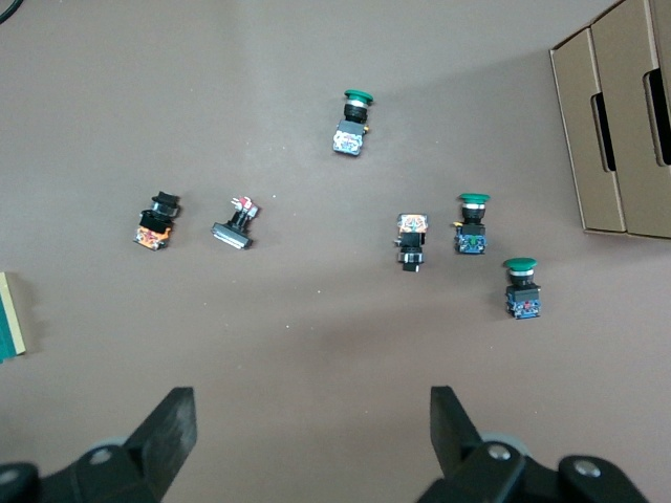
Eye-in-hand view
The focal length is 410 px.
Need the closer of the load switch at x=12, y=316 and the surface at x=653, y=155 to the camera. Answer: surface at x=653, y=155
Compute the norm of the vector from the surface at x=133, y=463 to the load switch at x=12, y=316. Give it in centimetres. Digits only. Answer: 62.6
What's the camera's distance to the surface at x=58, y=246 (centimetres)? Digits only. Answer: 57.2
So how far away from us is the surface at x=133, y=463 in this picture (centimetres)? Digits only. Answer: 11.1
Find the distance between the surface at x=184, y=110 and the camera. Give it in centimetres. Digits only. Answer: 54.6
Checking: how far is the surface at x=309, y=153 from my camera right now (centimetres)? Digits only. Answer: 54.8
